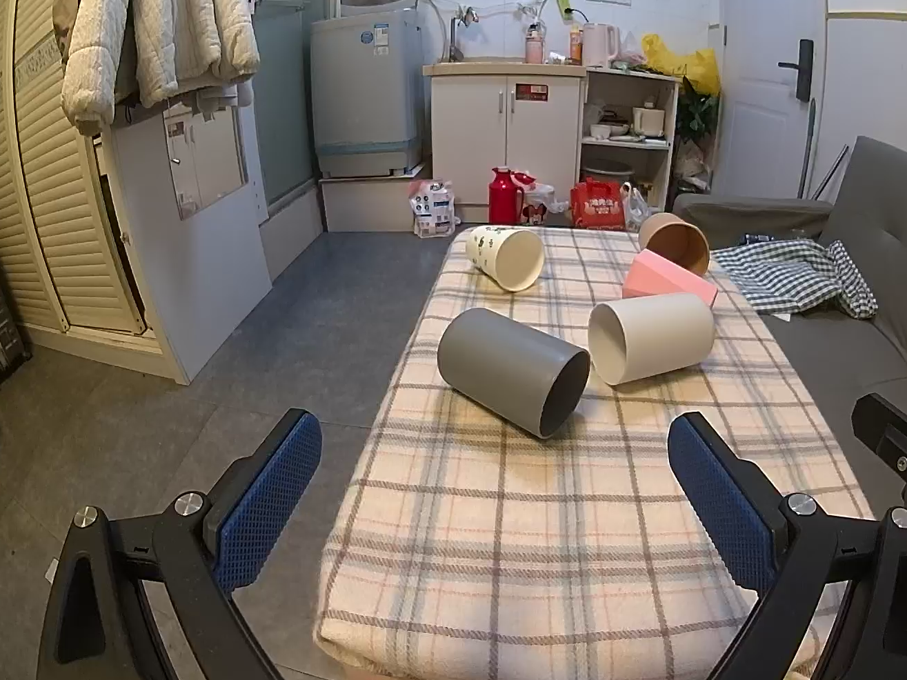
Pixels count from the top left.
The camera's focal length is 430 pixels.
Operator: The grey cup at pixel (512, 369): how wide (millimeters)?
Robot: about 69 millimeters
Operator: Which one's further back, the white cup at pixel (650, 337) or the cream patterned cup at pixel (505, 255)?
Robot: the cream patterned cup
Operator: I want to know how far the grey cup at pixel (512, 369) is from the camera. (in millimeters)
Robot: about 290 millimeters
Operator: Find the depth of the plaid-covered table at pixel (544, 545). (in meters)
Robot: about 0.227 meters
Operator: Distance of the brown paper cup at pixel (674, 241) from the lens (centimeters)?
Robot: about 52.8 centimeters
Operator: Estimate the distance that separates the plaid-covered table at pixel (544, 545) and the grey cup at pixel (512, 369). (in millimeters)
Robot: about 122 millimeters
